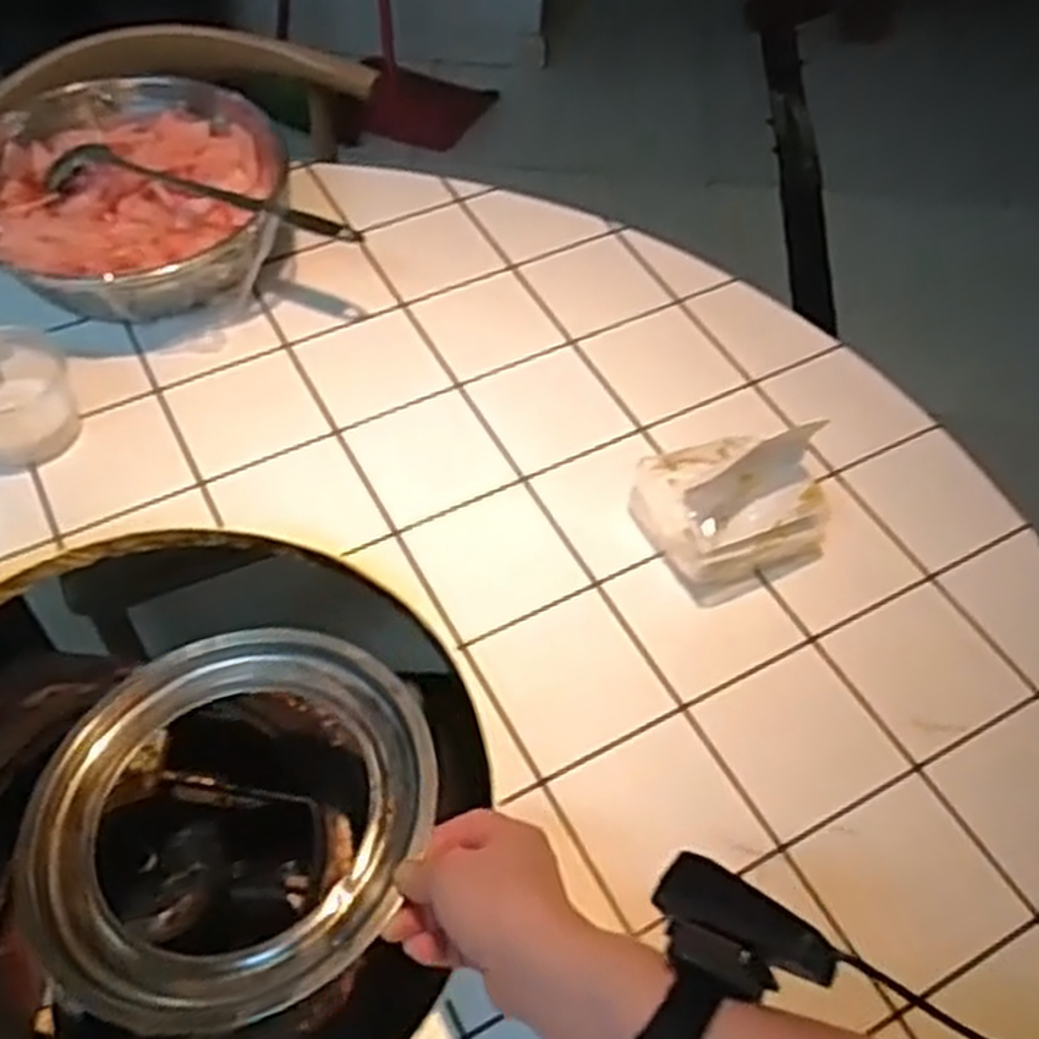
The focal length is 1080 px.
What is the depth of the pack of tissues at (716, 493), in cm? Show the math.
Opposite edges: (628, 503), (826, 503)
Actual size ≈ 13.0 cm
Size in the image = 826 − 628 = 198 px
Distance from the camera = focal length × actual size / size in the image = 1080 × 13.0 / 198 = 70.9 cm
